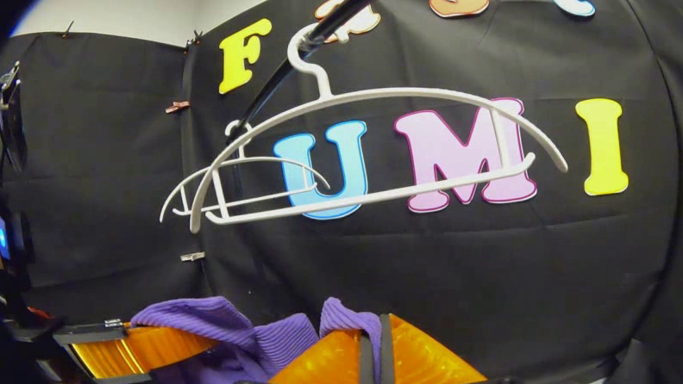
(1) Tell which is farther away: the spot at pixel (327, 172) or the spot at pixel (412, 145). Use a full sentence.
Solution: Comparing how far the spot at pixel (327, 172) and the spot at pixel (412, 145) are from the camera, the farther is the spot at pixel (327, 172).
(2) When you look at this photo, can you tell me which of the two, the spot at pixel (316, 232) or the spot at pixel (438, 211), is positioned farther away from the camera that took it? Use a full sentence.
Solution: Checking the spot at pixel (316, 232) against the spot at pixel (438, 211), the farther from the camera turns out to be the spot at pixel (316, 232).
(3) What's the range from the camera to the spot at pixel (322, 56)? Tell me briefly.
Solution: The spot at pixel (322, 56) sits 80.4 centimetres from the camera.
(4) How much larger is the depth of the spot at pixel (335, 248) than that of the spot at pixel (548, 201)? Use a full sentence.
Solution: Relative to the camera, the spot at pixel (335, 248) is deeper than the spot at pixel (548, 201) by 27.8 centimetres.
